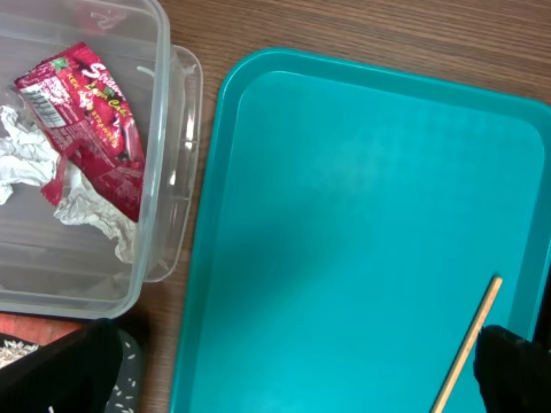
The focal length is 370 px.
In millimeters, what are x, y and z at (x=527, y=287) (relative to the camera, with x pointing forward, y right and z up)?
(318, 227, -73)

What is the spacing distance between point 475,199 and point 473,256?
0.052 m

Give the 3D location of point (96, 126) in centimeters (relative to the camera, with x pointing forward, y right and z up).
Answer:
(28.9, -13.4, 6.0)

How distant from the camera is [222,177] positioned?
0.312 metres

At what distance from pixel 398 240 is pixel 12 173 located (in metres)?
0.311

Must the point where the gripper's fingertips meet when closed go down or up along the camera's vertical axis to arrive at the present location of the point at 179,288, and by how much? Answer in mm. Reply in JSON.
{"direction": "down", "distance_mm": 36}

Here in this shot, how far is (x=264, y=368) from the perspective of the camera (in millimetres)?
329

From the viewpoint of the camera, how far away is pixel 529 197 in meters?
0.318

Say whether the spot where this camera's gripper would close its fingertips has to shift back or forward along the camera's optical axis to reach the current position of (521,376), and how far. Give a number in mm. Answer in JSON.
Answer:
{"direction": "back", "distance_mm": 22}

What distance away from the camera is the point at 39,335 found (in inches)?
11.81

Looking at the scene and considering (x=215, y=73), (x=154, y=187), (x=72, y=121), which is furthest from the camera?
(x=215, y=73)

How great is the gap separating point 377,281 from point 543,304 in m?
0.155

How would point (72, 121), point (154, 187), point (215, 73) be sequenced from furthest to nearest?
point (215, 73) → point (72, 121) → point (154, 187)

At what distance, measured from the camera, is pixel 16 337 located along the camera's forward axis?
320 millimetres

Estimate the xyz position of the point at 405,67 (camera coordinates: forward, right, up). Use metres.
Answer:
(0.310, 0.111, 0.119)

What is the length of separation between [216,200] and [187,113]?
0.074m

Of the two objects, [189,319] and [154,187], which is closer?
[154,187]

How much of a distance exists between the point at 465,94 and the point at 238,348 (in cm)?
29.1

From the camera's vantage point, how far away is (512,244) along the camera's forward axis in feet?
1.055

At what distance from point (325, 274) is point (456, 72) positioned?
0.208m

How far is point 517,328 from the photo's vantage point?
1.057 ft

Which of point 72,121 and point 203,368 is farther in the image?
point 203,368

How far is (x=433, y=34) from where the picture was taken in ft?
1.013

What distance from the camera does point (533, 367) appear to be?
0.070 m

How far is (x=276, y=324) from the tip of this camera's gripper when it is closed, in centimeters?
24.1

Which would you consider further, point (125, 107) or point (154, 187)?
point (125, 107)

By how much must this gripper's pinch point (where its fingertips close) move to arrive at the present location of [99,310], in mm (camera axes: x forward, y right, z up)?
(125, -106, -26)
